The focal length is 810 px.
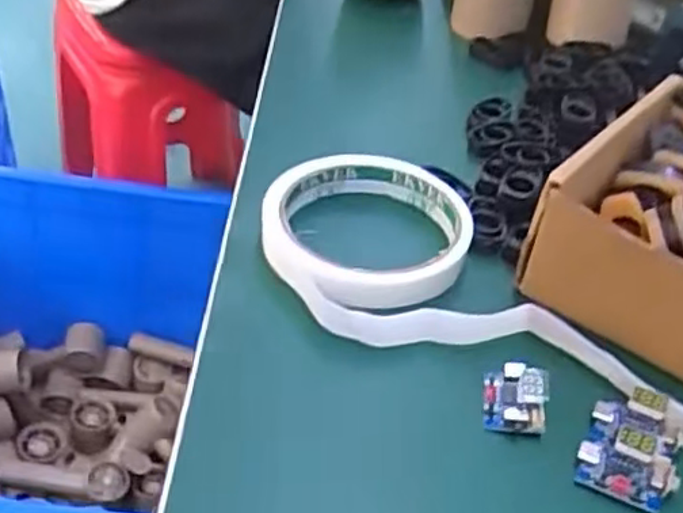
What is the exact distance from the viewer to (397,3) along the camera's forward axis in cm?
56.1

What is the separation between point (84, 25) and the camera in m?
1.09

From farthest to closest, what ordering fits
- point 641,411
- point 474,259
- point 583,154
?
point 474,259, point 583,154, point 641,411

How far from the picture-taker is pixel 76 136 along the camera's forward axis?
1.26m

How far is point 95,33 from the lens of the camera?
1086mm

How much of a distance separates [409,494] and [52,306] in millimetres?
837

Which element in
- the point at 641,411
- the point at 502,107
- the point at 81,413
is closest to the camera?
the point at 641,411

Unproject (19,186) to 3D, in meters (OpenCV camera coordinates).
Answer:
(-0.384, -0.082, 0.976)

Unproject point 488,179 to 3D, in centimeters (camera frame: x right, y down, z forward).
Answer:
(7.3, -3.7, 40.5)

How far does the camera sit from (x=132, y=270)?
1.04 metres

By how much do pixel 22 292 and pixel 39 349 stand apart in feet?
0.29

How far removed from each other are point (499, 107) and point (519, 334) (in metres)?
0.18

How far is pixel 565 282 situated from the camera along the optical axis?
0.33 metres

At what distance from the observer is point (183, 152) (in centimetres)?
148.9

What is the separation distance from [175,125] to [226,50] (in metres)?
0.51

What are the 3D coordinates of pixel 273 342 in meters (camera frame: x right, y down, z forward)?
(-0.030, 0.038, 0.352)

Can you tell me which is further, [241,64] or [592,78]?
[241,64]

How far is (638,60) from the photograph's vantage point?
0.49m

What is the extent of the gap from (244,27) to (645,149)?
25.43 inches

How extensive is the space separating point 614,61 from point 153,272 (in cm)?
69.3

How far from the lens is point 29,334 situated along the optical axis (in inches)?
44.23

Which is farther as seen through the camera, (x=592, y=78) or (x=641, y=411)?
(x=592, y=78)

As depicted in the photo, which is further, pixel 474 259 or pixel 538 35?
pixel 538 35
